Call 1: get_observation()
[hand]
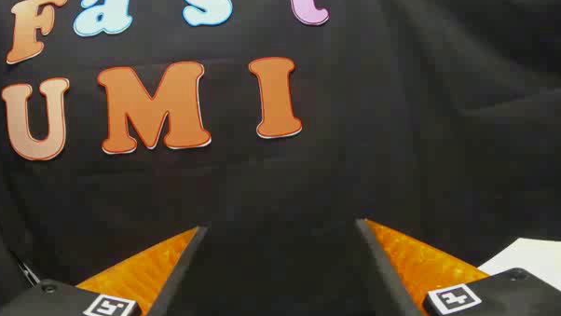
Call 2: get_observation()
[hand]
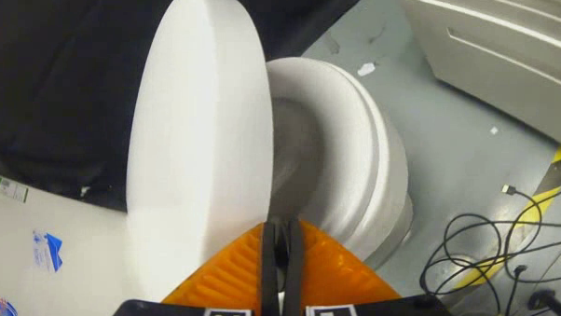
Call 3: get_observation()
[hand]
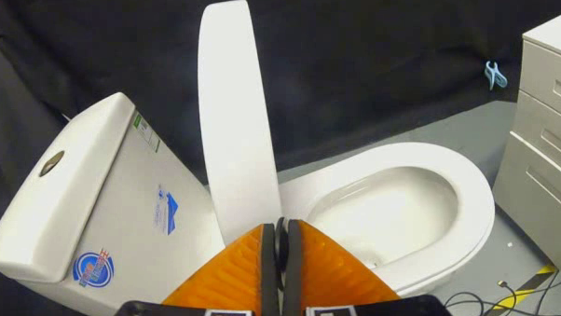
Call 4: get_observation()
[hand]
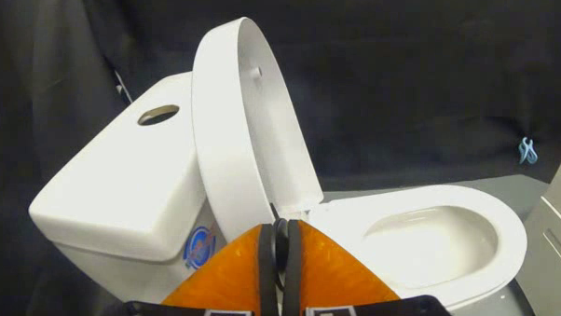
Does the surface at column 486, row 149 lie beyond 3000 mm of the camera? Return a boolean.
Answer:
false
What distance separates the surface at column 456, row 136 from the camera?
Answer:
1126 mm
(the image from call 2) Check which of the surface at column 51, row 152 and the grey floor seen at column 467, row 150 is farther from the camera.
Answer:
the surface at column 51, row 152
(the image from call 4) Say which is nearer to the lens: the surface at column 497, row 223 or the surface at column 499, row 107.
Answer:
the surface at column 497, row 223
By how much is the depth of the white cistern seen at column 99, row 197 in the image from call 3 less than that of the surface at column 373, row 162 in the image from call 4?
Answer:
943 mm
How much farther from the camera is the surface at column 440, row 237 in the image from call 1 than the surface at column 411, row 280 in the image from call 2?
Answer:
610 mm
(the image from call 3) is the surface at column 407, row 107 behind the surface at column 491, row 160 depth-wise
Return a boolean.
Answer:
true
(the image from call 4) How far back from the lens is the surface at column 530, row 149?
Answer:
1080 mm
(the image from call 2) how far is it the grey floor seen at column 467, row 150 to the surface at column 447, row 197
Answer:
126 mm
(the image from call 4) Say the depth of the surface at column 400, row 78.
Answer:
964 mm
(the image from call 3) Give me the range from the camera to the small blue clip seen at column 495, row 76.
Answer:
1065 mm
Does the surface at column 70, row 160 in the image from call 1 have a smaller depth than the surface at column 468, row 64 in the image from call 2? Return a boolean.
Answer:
false
